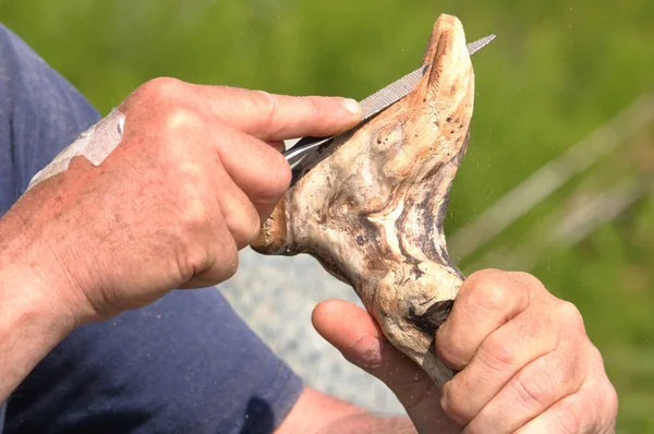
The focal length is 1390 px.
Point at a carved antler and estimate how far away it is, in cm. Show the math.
Location: (390, 202)
Endpoints: (371, 313), (443, 15)
Size in the image = √((443 − 371)² + (313 − 15)²) = 307 px
Real size ≈ 15.5 cm
Depth = focal length × real size ÷ size in the image = 1390 × 15.5 ÷ 307 = 70.2 cm
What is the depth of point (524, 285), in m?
0.69
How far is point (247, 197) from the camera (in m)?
0.67
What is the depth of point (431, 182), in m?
0.71
